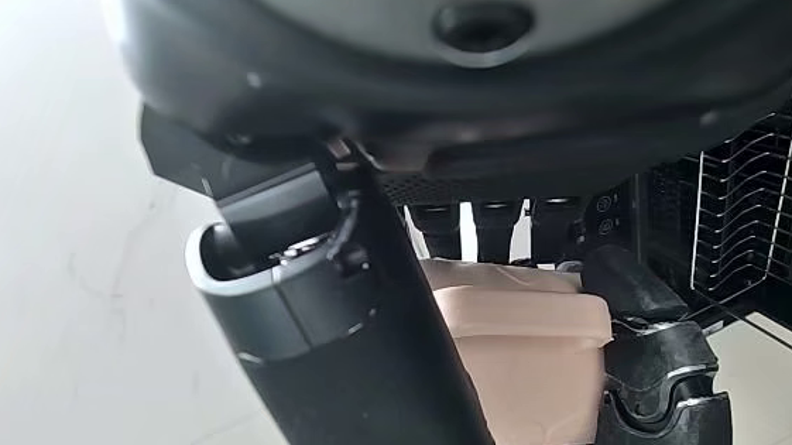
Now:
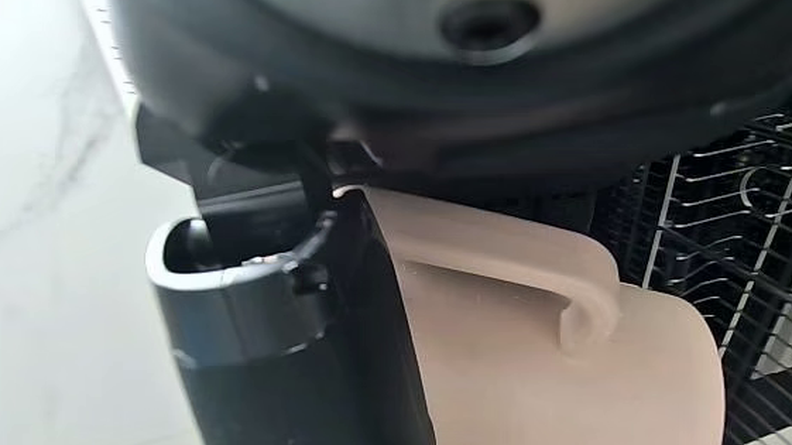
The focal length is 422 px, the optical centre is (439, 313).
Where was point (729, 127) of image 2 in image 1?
on the gripper
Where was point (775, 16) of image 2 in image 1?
on the gripper
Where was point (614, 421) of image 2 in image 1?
out of view
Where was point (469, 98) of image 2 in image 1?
on the gripper
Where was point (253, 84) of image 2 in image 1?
on the gripper
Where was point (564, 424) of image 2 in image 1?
out of view
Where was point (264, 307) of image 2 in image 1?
moved
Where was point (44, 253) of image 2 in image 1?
hidden
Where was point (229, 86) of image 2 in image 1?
on the gripper
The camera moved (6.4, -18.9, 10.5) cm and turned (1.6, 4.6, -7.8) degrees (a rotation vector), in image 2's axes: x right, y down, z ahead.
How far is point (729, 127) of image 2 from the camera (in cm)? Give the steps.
In image 1: it moves with the camera, so can't triangulate
Depth ~ 5.7 cm
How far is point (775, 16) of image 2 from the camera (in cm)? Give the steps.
In image 1: it moves with the camera, so can't triangulate
Depth ~ 4.5 cm
